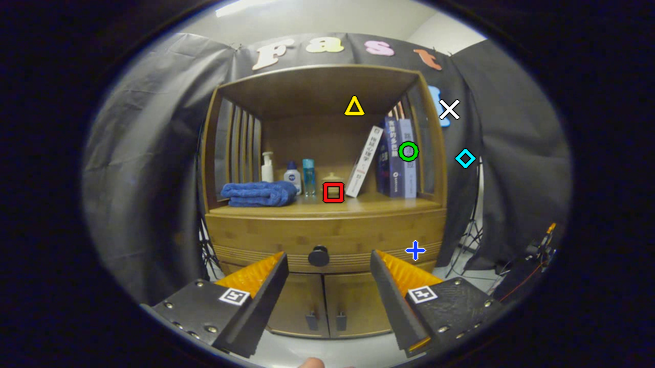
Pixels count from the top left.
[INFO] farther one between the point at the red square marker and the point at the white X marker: The point at the white X marker
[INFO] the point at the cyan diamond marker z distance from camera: 70.7cm
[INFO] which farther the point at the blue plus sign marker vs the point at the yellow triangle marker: The point at the yellow triangle marker
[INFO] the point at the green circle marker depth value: 42.2cm
